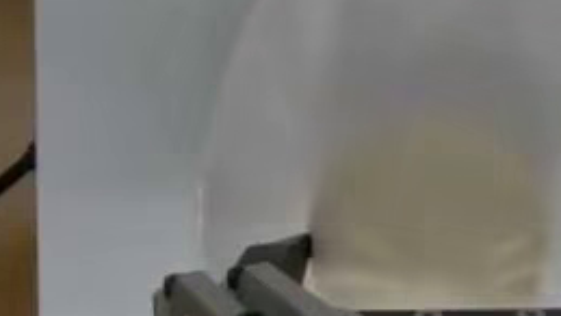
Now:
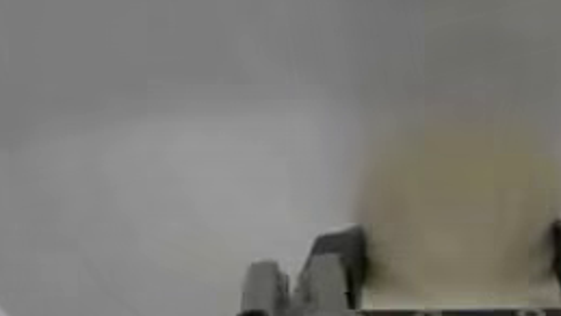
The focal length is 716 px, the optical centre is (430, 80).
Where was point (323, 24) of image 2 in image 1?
out of view
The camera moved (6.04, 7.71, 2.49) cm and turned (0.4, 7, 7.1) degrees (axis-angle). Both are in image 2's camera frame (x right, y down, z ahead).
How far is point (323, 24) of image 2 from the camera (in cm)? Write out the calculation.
In image 1: out of view, so can't triangulate
Estimated depth: about 23.3 cm
